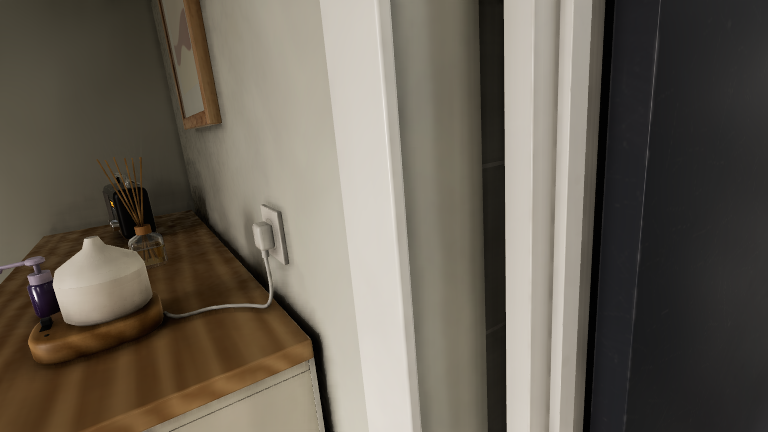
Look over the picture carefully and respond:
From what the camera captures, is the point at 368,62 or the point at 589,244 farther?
the point at 589,244

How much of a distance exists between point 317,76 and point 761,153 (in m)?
0.55

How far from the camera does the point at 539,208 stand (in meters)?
0.34

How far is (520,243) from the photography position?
0.36m

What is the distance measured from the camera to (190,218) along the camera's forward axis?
1.34 m

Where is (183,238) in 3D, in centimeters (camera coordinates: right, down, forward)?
(-57.3, 6.4, 108.3)

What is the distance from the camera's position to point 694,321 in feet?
1.52

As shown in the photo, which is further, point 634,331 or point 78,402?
point 78,402

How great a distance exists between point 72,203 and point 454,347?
4.885ft

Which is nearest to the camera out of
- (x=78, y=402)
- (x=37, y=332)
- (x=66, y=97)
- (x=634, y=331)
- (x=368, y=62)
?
(x=368, y=62)

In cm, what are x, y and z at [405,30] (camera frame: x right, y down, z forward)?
(1.7, -14.8, 30.3)

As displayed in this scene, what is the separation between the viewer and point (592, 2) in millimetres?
338

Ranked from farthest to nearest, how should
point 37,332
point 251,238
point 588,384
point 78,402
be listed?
point 251,238
point 588,384
point 37,332
point 78,402

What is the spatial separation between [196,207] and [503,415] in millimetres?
1352

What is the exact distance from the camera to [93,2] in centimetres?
126.4

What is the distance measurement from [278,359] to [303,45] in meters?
0.38

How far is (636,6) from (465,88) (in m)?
0.16

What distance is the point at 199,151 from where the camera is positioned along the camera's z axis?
1111 millimetres

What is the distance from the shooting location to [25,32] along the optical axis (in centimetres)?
118.7

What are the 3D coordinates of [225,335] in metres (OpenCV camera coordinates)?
(-0.227, 0.171, 0.543)

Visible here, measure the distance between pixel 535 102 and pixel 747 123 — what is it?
320 millimetres

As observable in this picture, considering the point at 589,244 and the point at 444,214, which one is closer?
the point at 444,214

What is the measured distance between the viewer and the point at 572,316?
1.259 ft
